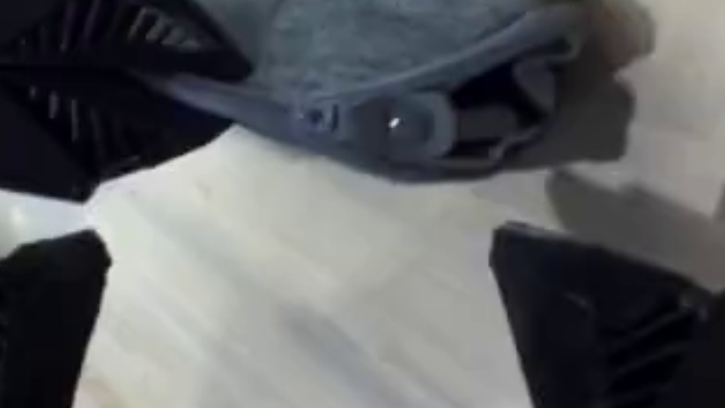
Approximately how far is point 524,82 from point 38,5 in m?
0.15

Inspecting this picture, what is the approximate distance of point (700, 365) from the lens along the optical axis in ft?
0.44

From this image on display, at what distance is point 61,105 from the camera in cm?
28.0

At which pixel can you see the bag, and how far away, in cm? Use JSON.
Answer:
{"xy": [401, 5], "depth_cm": 25.6}

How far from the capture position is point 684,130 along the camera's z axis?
0.882 feet

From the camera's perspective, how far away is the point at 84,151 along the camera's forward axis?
28.4 centimetres

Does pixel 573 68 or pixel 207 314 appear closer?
pixel 573 68

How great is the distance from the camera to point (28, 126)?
0.28 m

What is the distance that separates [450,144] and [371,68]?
0.106ft

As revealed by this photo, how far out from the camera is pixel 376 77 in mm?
243

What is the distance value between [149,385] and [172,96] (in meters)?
0.27

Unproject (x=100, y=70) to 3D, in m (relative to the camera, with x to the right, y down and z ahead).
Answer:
(-0.089, -0.045, 0.281)

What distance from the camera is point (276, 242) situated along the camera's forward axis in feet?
1.33

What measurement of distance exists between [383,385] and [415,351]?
0.03 metres

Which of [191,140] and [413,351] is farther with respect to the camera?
[413,351]

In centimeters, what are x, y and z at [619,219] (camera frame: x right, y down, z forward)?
(8.4, 0.5, 28.8)

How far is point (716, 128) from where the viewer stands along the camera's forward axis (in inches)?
10.33

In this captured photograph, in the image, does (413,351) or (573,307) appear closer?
(573,307)
